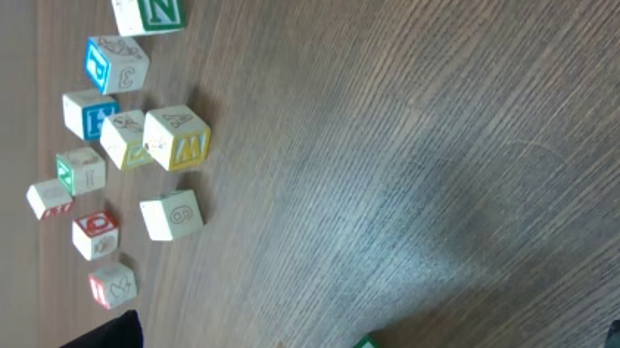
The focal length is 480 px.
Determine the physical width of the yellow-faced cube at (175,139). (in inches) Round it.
Somewhere near 2 in.
